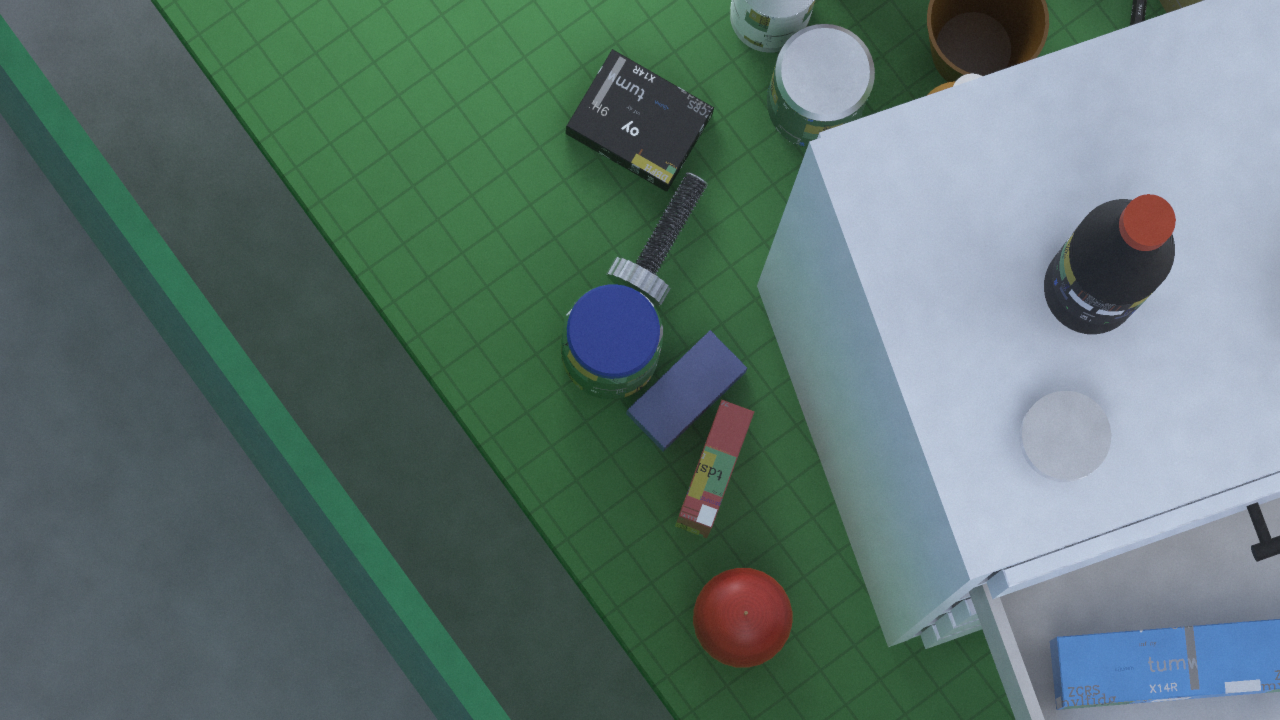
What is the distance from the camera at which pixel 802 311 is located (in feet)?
9.275

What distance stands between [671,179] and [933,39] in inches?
8.90

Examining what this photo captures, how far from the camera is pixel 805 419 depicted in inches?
119.30

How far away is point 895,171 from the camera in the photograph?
8.219ft

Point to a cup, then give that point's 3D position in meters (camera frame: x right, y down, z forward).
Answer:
[985,34], at (0.267, -0.251, 3.075)

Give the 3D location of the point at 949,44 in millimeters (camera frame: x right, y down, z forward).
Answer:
(239, -243, 3073)

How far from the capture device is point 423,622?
265.1 cm

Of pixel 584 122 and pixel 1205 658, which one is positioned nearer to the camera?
pixel 1205 658

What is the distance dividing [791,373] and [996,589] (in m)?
0.509

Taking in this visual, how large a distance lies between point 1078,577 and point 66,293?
131.8 cm

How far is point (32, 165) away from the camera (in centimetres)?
370.3

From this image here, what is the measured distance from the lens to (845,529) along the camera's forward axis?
3.018 metres

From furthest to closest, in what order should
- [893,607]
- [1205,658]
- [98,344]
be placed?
1. [98,344]
2. [893,607]
3. [1205,658]

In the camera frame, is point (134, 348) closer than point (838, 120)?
No

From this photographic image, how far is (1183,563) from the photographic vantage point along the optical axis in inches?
105.68

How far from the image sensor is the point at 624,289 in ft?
9.621

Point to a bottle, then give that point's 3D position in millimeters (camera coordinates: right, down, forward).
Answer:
[1111, 263], at (276, -56, 2329)

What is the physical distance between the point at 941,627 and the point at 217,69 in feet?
2.326

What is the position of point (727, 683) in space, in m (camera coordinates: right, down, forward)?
(0.066, 0.243, 2.999)
